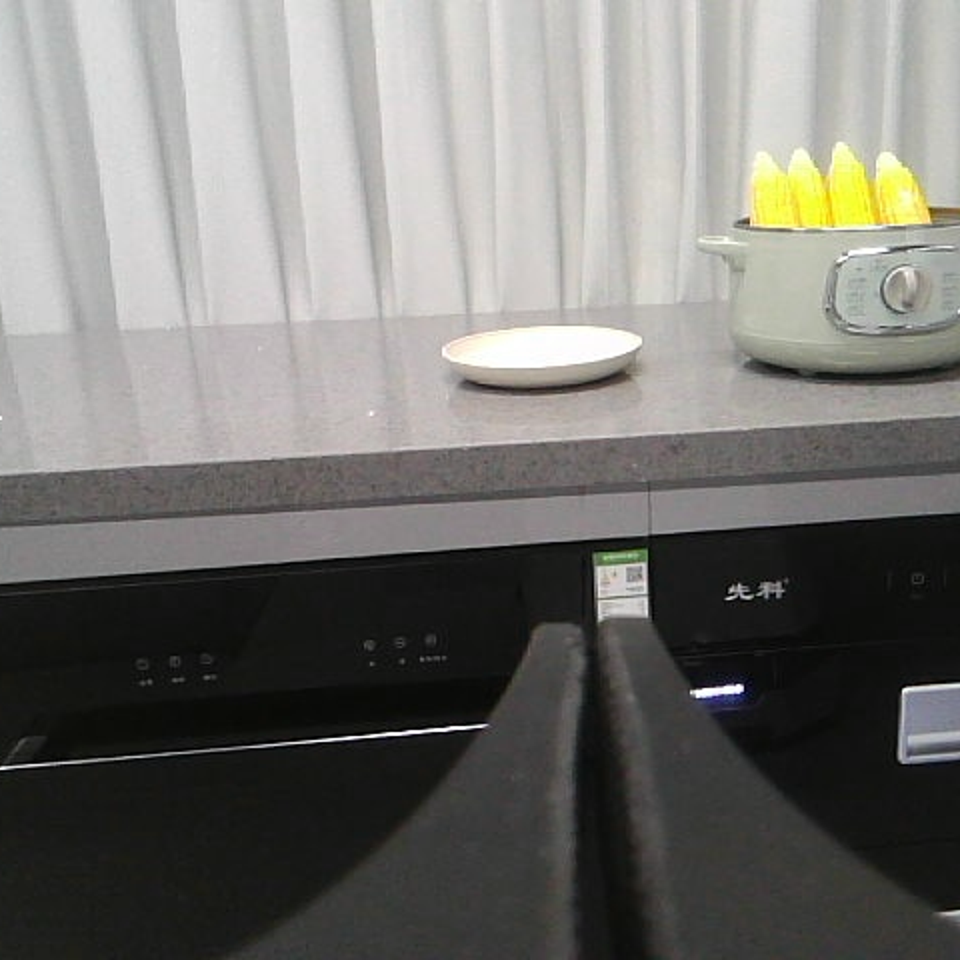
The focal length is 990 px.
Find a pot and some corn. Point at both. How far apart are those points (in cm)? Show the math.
Pot: at (825, 299), depth ~ 85.5 cm
Corn: at (901, 201), depth ~ 93.5 cm
Gap across the image ~ 13.7 cm
Depth gap = 93.5 - 85.5 = 8.0 cm
Straight-line distance = sqrt(gap across the image**2 + depth gap**2) = sqrt(13.7**2 + 8.0**2) = 15.9 cm
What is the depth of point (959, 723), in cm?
84.7
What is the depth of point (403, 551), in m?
0.766
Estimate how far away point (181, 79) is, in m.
1.280
